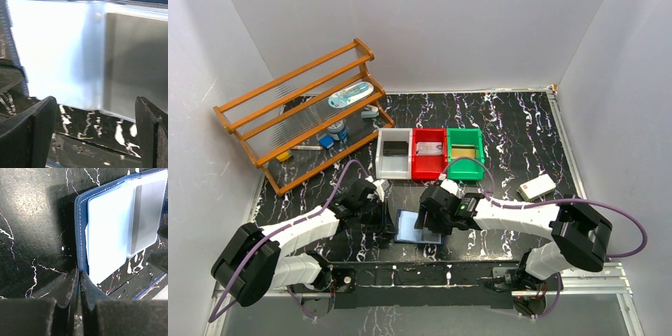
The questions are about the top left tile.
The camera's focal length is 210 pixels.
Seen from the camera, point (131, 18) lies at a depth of 5 in.
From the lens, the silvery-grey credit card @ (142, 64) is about 6 in away.
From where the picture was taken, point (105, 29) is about 6 in away.
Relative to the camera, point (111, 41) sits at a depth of 6 in.
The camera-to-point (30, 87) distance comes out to 8 in.
